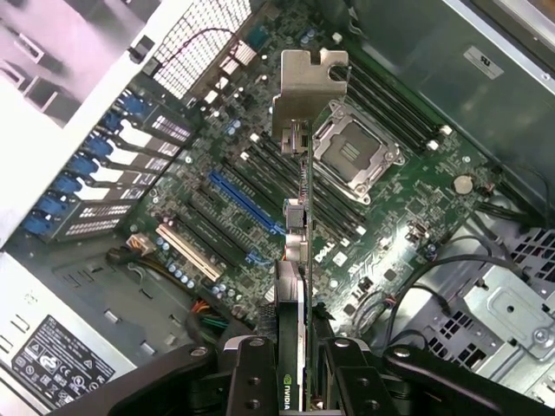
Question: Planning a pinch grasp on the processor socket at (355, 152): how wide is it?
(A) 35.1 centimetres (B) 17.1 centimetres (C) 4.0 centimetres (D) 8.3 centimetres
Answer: (D)

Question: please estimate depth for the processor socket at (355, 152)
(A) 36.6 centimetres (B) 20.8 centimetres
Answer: (A)

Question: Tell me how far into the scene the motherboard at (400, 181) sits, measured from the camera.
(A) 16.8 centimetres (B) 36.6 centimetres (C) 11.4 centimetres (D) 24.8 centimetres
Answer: (B)

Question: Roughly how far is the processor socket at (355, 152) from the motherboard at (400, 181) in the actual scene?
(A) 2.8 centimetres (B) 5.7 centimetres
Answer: (B)

